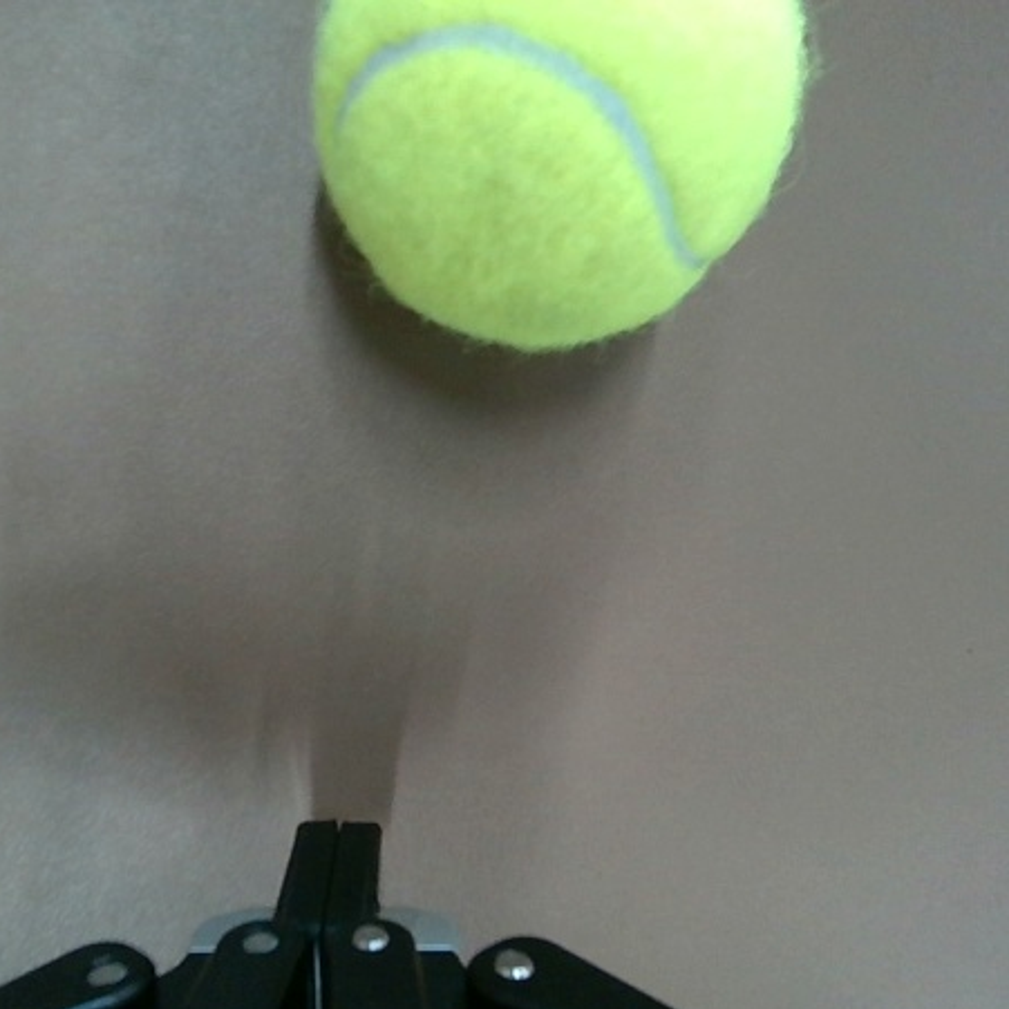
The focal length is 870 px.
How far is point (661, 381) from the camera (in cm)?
15.9
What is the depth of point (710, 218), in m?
0.11
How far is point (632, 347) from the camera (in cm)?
15.7
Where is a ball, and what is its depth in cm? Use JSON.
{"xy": [555, 159], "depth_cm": 10.7}
